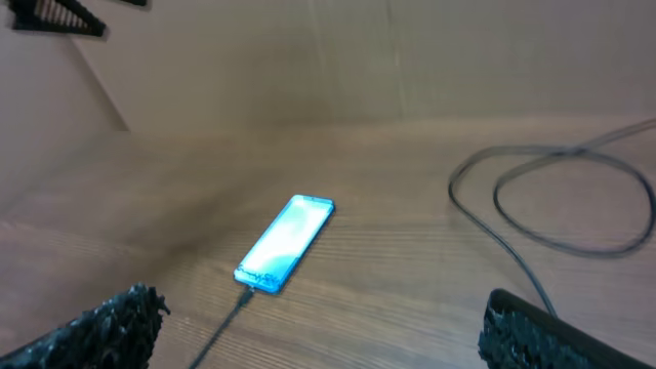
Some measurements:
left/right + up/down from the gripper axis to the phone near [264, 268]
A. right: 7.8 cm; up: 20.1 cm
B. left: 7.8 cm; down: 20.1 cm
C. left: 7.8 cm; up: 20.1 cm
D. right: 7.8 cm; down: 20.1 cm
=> B
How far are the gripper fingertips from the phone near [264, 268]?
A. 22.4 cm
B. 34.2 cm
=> B
